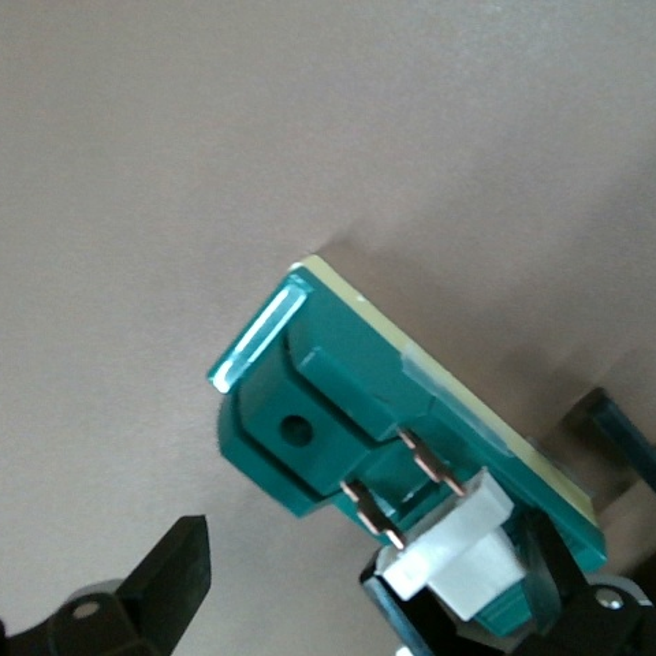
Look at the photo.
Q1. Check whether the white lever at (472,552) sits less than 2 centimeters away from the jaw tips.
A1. no

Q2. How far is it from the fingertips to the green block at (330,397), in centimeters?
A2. roughly 5.9 centimeters

